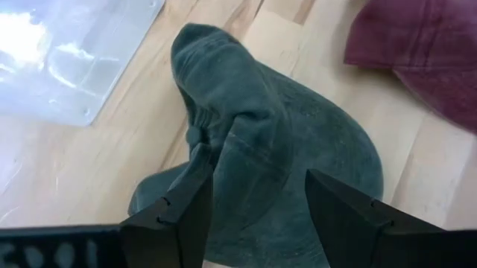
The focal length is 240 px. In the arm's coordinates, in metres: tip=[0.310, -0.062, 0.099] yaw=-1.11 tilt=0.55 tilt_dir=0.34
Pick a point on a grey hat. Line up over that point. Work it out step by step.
Grey hat: at (277, 132)
Going straight down, the gripper lands at: (254, 179)
Gap right in the image ≈ 0.012 m
Gap up in the image ≈ 0.026 m
Image right, in the arm's axes = (cos(yaw), sin(yaw)) = (cos(-1.11), sin(-1.11)) = (0.445, -0.896)
Image up, in the arm's axes = (-sin(yaw), cos(yaw)) = (0.896, 0.445)
Move = gap right × image right + gap up × image up = 0.012 × (0.445, -0.896) + 0.026 × (0.896, 0.445) = (0.029, 0.001) m
Target = tip + move = (0.310, -0.062) + (0.029, 0.001) = (0.339, -0.061) m
Distance to move = √(0.029² + 0.001²) = 0.029 m
Lined up before the move (within 0.02 m)? 0.029 ≥ 0.02, so no
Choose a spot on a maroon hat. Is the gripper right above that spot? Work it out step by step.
Maroon hat: at (413, 36)
Going straight down, the gripper lands at: (254, 179)
Gap right in the image ≈ 0.122 m
Gap up in the image ≈ 0.106 m
Image right, in the arm's axes = (cos(yaw), sin(yaw)) = (cos(-1.11), sin(-1.11)) = (0.445, -0.896)
Image up, in the arm's axes = (-sin(yaw), cos(yaw)) = (0.896, 0.445)
Move = gap right × image right + gap up × image up = 0.122 × (0.445, -0.896) + 0.106 × (0.896, 0.445) = (0.149, -0.062) m
Target = tip + move = (0.310, -0.062) + (0.149, -0.062) = (0.459, -0.124) m
Distance to move = √(0.149² + (-0.062)²) = 0.161 m
Lined up (within 0.02 m)? 0.161 ≥ 0.02, so no
